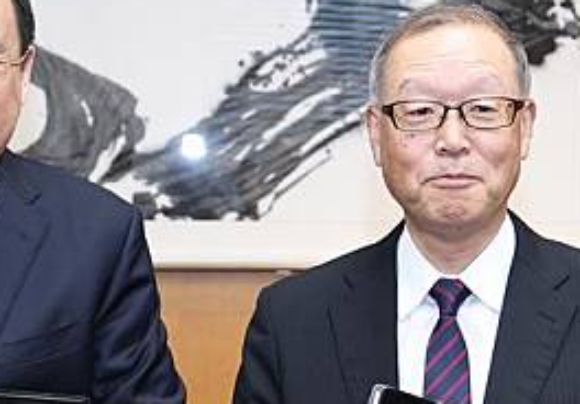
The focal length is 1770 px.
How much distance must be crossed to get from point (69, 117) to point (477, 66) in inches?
65.0

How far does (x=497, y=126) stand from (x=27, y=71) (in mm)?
630

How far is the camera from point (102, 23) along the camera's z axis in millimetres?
3596

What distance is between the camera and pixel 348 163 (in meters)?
3.65

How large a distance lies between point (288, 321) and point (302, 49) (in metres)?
1.57

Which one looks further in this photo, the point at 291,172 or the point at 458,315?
the point at 291,172

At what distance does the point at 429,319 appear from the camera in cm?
209

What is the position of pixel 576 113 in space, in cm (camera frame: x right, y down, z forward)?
(58, -18, 369)

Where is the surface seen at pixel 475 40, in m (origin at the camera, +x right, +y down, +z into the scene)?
(0.21, -0.19, 2.08)

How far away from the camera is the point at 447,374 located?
79.9 inches

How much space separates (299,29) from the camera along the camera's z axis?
364 cm

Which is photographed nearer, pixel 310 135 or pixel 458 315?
pixel 458 315

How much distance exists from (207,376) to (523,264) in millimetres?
1649

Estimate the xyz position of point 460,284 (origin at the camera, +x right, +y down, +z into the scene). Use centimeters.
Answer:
(20, 10, 208)

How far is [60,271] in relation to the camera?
2189 mm

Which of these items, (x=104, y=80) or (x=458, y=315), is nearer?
(x=458, y=315)

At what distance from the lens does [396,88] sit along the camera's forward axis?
6.84ft

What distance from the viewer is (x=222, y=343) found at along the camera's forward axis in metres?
3.65

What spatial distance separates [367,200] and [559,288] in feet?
5.20

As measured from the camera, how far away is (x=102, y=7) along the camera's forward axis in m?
3.60

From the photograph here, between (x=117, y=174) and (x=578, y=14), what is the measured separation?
100 centimetres
